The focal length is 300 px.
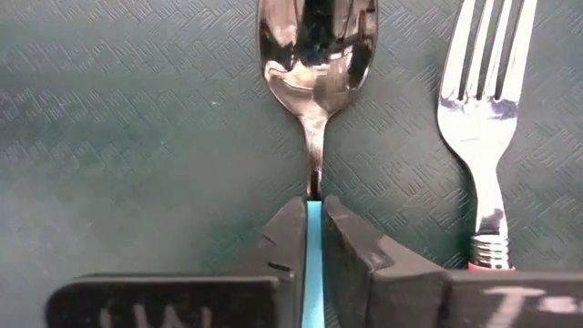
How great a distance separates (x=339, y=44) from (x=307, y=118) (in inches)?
1.12

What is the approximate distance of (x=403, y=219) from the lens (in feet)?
0.362

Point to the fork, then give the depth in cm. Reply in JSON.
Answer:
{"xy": [485, 100], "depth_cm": 10.8}

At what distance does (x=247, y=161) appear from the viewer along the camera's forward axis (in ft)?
0.397

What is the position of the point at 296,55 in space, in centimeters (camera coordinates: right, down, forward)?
(0.3, -3.9, 10.6)

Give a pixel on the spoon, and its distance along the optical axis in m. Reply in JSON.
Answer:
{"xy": [317, 55], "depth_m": 0.105}

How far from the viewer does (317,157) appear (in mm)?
115

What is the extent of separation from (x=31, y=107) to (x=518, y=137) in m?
0.210

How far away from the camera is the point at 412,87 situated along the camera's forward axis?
0.114 metres

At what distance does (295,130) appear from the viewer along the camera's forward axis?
4.69 inches

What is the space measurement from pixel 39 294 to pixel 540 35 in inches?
9.12

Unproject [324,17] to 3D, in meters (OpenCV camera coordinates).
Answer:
(0.012, -0.051, 0.103)

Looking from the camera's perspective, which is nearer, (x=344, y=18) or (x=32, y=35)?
(x=344, y=18)

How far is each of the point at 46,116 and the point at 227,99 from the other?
0.294 ft

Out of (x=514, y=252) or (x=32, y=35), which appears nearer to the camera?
(x=514, y=252)

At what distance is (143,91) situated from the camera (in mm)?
131

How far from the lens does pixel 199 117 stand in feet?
0.413

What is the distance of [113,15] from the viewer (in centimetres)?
13.7
